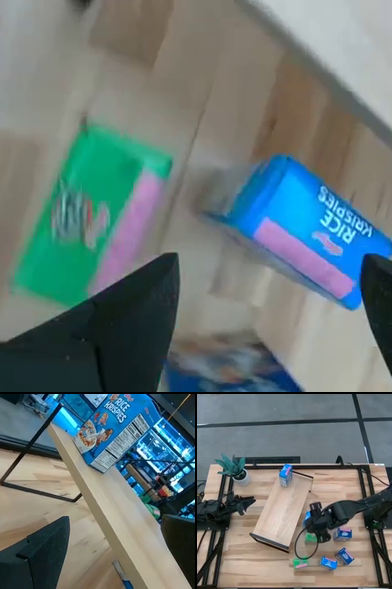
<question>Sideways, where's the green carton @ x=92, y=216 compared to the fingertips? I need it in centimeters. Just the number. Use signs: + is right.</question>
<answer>-6.5</answer>
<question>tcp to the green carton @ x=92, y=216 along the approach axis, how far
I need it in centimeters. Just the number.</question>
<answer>3.2</answer>
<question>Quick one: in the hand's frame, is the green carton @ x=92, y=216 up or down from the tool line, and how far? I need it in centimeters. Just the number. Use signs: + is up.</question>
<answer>0.3</answer>
